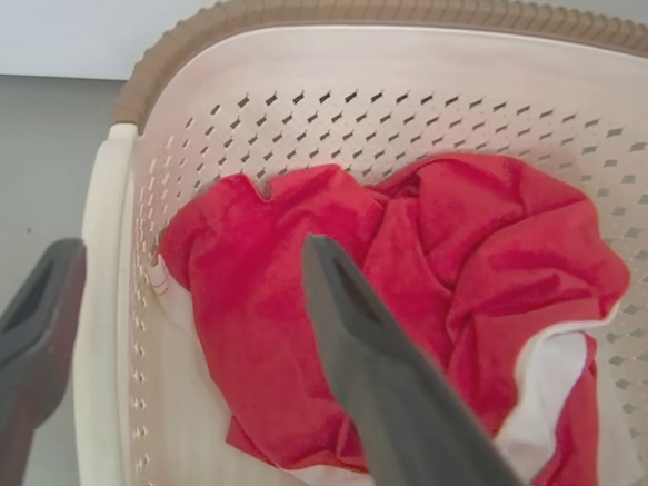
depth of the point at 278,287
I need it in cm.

I'd say 27.1 centimetres.

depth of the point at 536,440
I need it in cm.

I'd say 22.8 centimetres.

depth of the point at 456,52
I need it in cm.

I'd say 23.9 centimetres.

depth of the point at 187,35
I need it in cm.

I'd say 18.4 centimetres.

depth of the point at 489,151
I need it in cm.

I'd say 30.4 centimetres.

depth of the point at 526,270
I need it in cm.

I'd say 25.4 centimetres.

